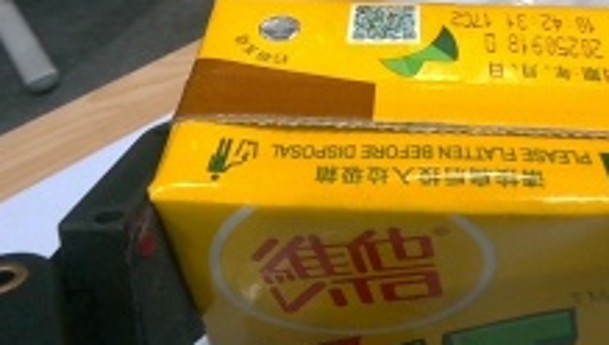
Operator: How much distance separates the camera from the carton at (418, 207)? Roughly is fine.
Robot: 0.07m.
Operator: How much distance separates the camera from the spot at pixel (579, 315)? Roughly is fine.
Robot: 0.08m.
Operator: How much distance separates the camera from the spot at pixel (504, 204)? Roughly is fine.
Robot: 0.07m.
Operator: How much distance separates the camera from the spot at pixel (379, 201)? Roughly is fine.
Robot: 0.07m.
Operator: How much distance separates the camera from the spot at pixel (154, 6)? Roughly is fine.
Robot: 1.55m.
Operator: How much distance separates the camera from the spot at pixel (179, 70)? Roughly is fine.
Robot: 0.46m.
